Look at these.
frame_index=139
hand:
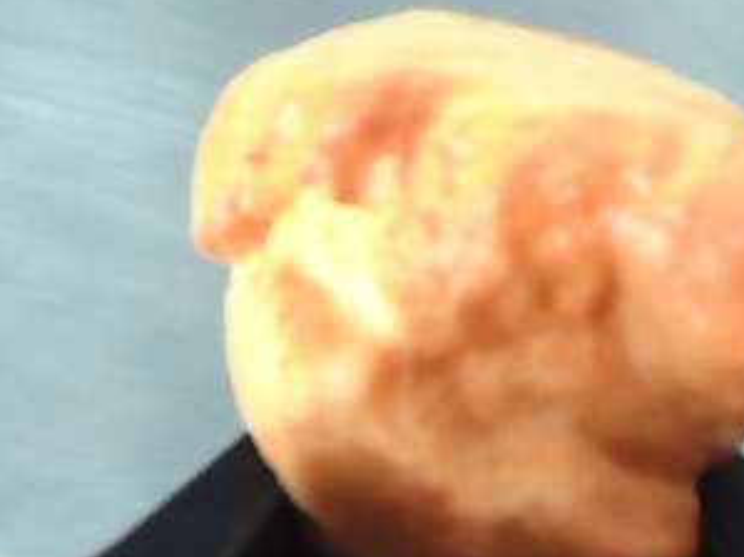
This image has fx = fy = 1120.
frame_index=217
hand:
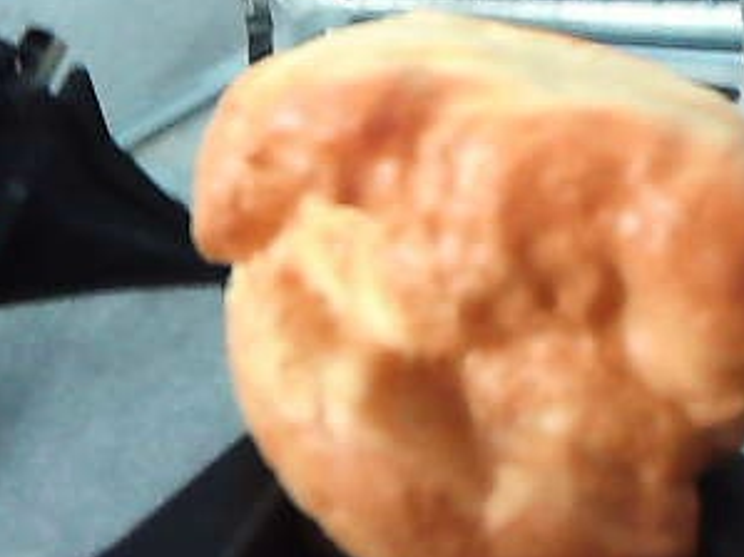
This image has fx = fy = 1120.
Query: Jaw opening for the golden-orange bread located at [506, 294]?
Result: ~4.8 cm
